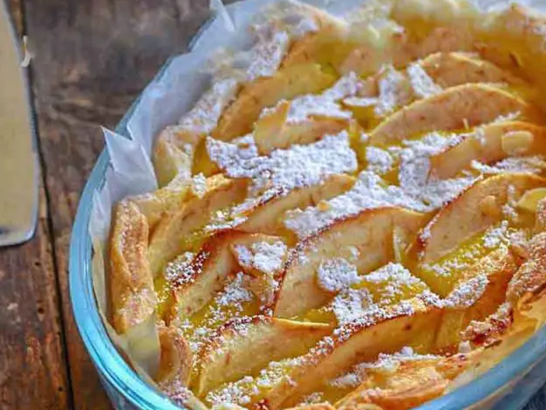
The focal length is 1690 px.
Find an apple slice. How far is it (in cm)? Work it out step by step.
Pixel: (356, 349)
Edge pixels: (262, 401), (437, 308)
Size in pixels = √((437 - 262)² + (401 - 308)²) = 198 px
True size ≈ 6.7 cm
Distance = focal length · true size / size in pixels = 1690 · 6.7 / 198 = 57.2 cm
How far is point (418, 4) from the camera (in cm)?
68.0
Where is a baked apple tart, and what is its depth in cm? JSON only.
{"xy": [377, 205], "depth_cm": 61.7}
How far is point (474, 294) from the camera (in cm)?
57.9
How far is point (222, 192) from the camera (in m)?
0.627
